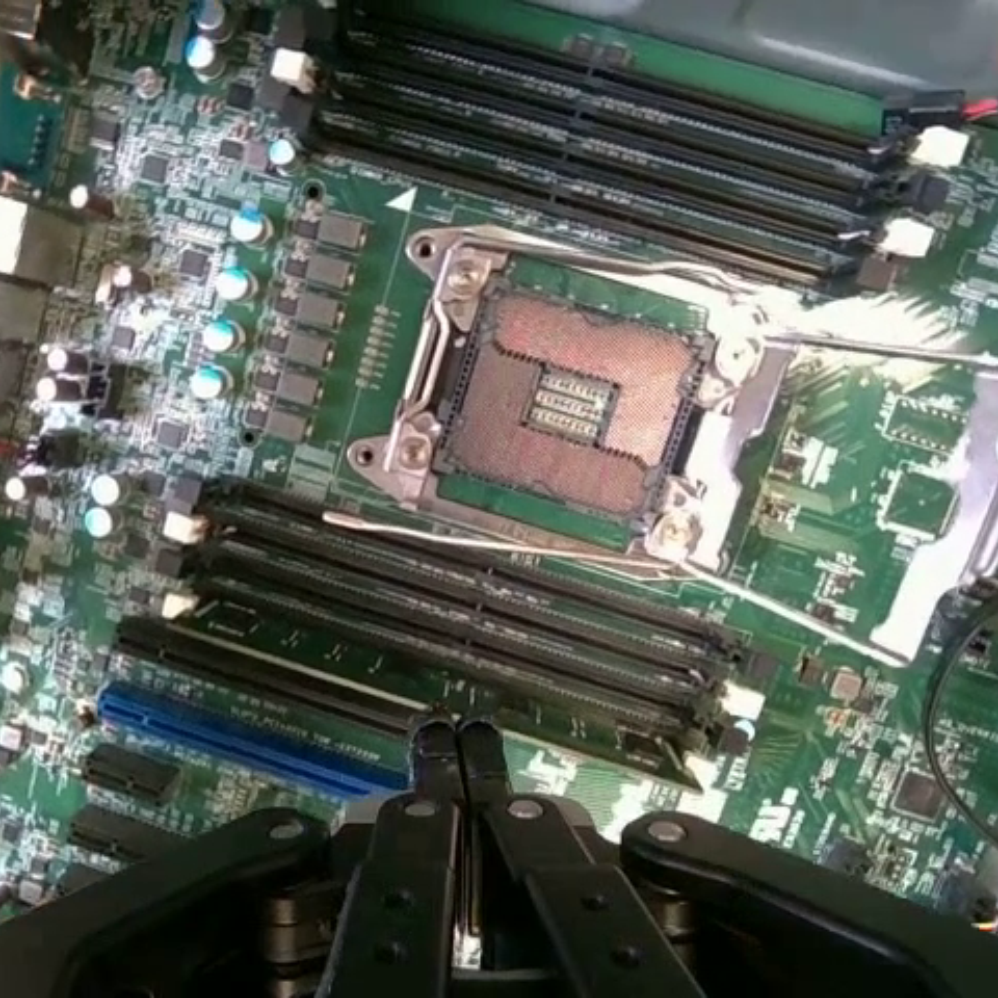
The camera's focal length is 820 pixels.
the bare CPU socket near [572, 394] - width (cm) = 6
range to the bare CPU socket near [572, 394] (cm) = 21
